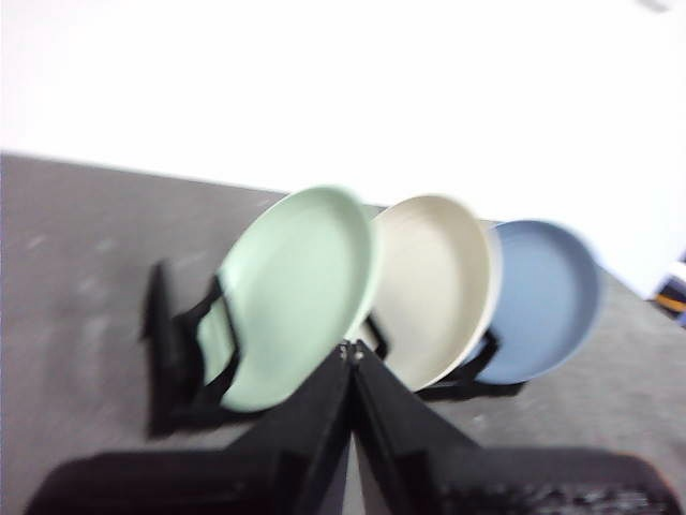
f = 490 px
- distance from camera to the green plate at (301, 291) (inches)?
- Its depth is about 16.8 inches.
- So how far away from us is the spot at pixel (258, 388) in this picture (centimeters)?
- That's 37.8 centimeters.
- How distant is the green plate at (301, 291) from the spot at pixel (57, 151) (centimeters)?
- Approximately 43.3 centimeters.
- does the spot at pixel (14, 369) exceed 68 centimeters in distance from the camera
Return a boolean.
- false
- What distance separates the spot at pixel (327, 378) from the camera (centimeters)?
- It's 10.4 centimeters away.
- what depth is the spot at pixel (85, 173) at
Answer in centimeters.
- Close to 63.4 centimeters.
